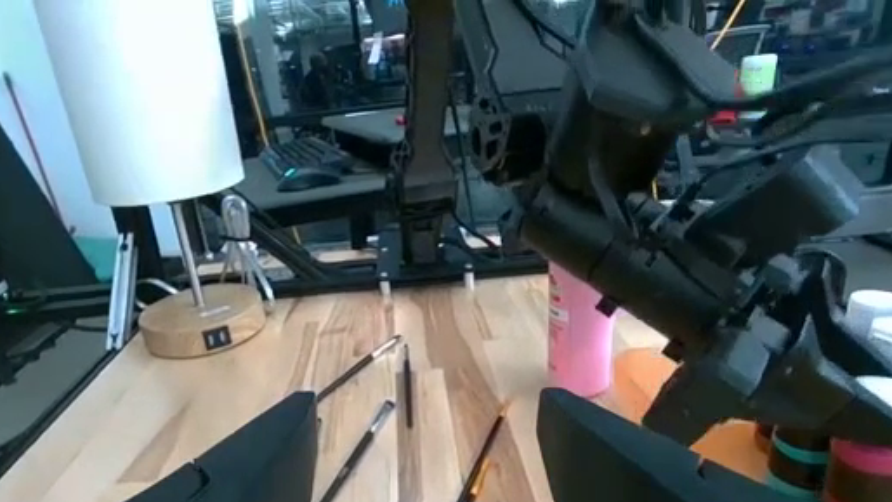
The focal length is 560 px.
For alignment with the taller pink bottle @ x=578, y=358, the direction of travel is right.
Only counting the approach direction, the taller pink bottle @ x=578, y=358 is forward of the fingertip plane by 312mm.
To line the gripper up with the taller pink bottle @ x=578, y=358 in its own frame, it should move 144mm right and 136mm down.
